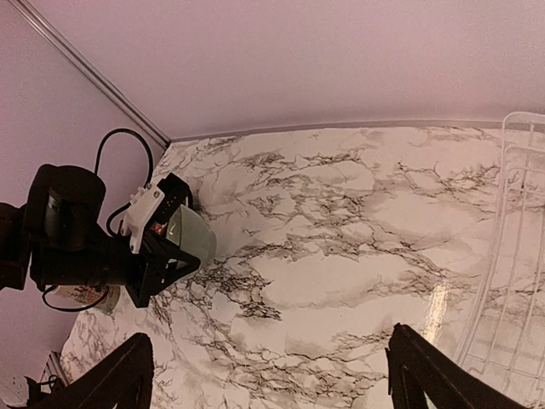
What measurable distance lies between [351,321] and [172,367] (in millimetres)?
284

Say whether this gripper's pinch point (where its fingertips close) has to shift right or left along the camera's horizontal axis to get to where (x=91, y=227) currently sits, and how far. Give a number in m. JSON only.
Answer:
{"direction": "left", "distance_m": 0.158}

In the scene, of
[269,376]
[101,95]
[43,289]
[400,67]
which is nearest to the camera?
[43,289]

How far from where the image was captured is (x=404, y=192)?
35.2cm

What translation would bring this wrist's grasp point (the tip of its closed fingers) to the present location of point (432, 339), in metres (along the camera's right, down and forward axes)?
(0.169, 0.088, 0.150)

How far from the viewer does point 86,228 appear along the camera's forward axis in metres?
0.226

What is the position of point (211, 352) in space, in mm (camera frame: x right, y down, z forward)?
(-76, 211, 373)

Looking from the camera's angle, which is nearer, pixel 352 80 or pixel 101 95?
pixel 352 80

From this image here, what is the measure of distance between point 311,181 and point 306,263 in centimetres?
13.4

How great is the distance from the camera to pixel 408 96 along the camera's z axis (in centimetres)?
38.6

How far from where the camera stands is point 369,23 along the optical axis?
0.313m

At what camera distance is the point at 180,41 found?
0.474 m

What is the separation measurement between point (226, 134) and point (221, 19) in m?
0.297

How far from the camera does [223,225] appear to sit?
50.1cm

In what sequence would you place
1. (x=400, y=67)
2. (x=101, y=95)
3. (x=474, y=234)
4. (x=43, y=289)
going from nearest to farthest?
1. (x=43, y=289)
2. (x=474, y=234)
3. (x=400, y=67)
4. (x=101, y=95)

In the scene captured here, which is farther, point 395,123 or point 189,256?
point 395,123

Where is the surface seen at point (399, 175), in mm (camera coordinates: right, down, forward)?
(182, -37, 369)

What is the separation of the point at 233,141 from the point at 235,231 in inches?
9.30

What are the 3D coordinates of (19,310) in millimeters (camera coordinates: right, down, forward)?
(-650, 285, 548)

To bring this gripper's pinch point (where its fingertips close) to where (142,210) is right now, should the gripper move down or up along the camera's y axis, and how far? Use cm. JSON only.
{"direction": "up", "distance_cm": 4.3}

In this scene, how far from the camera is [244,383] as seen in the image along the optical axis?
32.3 cm

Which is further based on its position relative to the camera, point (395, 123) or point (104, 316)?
point (104, 316)

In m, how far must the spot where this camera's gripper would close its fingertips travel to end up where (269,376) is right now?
0.271

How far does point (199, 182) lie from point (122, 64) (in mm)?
361

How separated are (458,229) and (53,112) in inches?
34.57

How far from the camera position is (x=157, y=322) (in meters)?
0.459

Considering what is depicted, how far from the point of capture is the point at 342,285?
33.3cm
